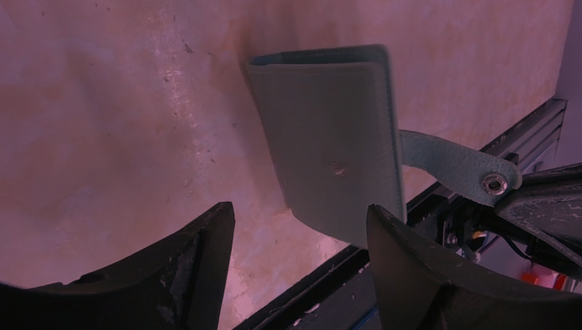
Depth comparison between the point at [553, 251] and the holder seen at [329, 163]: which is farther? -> the point at [553, 251]
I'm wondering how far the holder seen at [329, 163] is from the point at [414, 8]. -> 16.4 centimetres
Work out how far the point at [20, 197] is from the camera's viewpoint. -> 14.2 centimetres
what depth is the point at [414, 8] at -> 26.9 centimetres
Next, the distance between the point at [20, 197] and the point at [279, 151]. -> 12.3 centimetres
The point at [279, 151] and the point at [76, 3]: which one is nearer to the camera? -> the point at [76, 3]
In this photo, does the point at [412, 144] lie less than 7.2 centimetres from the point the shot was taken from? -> nope
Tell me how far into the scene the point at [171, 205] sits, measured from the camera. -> 18.5 centimetres
